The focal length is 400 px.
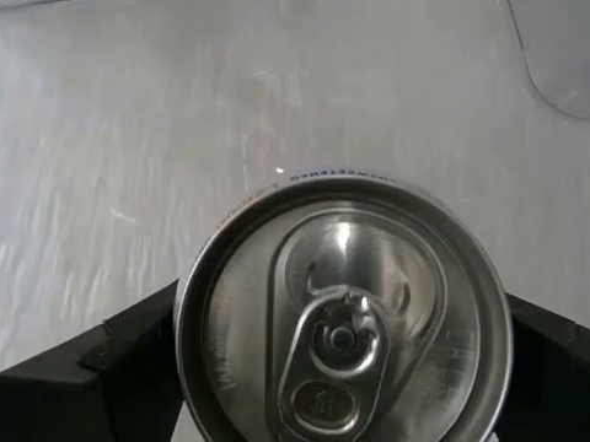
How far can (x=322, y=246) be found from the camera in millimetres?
73

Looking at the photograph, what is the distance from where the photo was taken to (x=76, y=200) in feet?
0.612

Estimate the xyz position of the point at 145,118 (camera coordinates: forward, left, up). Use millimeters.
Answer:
(196, 73, 50)

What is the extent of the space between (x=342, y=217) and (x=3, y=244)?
17.9cm

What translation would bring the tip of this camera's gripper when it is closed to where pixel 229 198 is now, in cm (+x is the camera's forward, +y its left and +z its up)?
(8.2, 4.2, 3.1)

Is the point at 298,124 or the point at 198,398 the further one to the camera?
the point at 298,124

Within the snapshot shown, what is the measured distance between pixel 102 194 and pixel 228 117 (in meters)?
0.070

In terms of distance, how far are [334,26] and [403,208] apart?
171mm

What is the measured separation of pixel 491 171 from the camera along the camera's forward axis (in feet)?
0.662

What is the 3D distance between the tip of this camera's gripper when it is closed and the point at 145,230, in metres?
0.112

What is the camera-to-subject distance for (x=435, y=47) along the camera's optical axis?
21.2 centimetres

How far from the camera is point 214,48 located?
0.204 m

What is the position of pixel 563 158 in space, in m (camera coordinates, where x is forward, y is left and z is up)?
(0.206, -0.140, 0.032)

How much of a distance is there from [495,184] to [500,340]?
5.95 inches

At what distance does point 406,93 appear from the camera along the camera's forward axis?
0.677 feet

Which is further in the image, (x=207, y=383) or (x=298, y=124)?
(x=298, y=124)

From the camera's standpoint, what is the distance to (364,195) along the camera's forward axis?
7.3cm

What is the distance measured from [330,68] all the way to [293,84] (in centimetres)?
2.1

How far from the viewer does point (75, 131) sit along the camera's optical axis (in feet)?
0.631

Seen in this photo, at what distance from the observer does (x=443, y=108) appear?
0.206 meters

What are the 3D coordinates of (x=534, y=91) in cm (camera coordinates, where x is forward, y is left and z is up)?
(21.2, -12.8, 6.9)

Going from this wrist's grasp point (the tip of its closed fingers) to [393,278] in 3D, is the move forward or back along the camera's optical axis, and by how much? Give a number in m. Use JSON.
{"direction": "back", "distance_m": 0.037}

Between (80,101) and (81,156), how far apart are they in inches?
1.13

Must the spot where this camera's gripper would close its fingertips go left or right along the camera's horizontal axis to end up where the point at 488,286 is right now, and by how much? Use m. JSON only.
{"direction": "right", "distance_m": 0.024}
